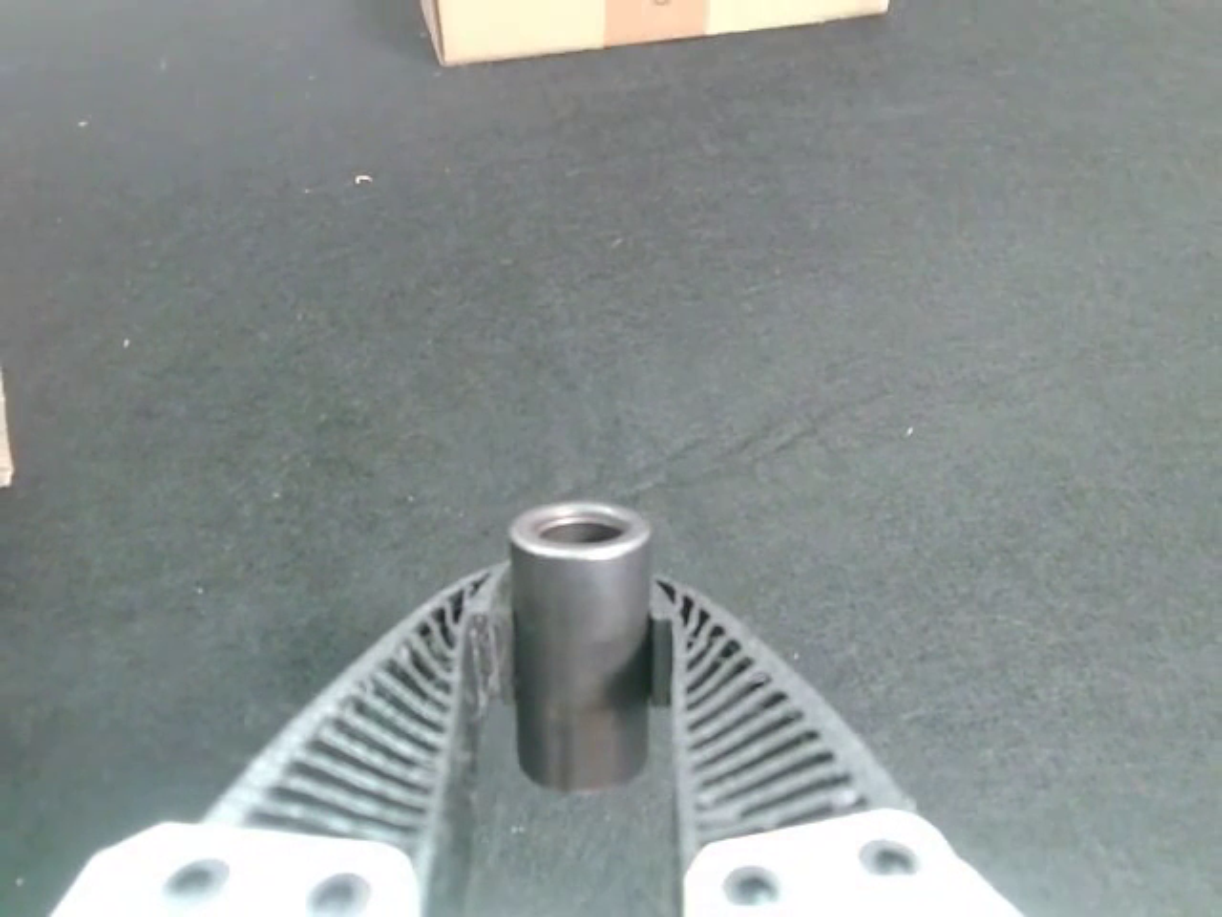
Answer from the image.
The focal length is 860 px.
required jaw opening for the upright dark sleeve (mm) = 19
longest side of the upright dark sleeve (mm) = 40
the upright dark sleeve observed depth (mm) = 116
